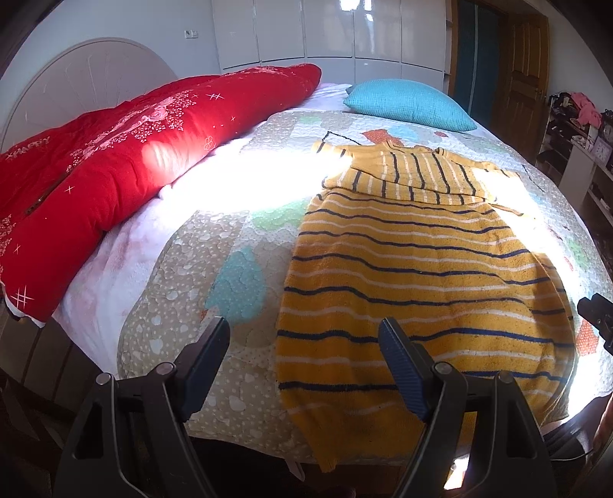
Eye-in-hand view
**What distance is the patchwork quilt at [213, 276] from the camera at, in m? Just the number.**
0.233

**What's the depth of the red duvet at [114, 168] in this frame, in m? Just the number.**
0.273

